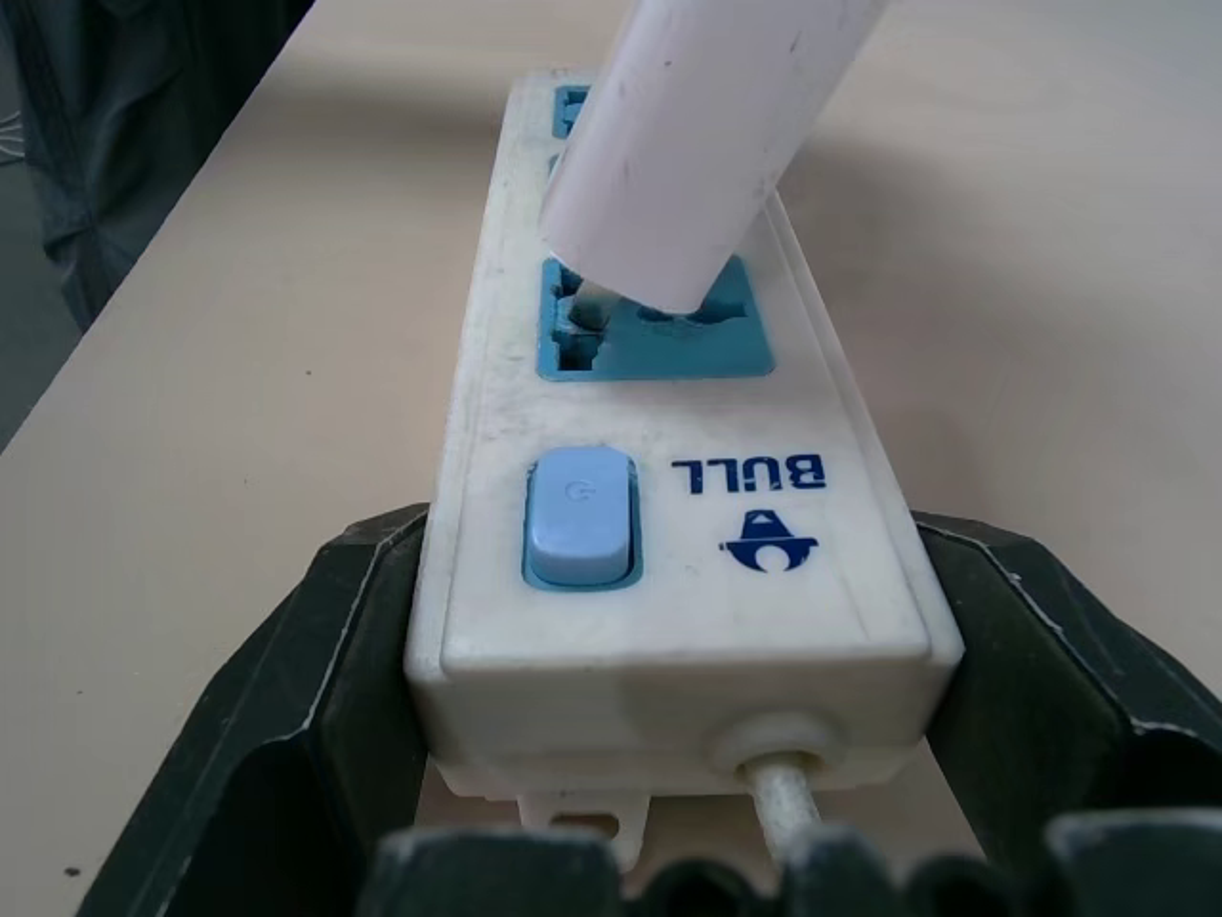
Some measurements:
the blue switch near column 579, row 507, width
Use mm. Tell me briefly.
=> Looks like 10 millimetres.
